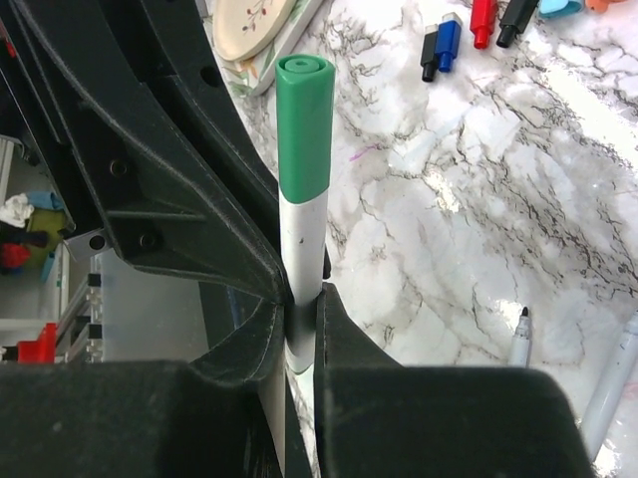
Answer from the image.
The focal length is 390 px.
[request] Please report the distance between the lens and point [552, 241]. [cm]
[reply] Close to 22.0 centimeters.
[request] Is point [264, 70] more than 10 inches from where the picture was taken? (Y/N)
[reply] Y
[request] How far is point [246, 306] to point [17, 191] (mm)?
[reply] Just about 2368 millimeters.
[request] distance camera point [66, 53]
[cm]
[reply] It's about 11.4 centimeters away.
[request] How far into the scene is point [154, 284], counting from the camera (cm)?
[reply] Looks like 61.8 centimeters.
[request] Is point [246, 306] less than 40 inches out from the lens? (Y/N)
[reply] Y
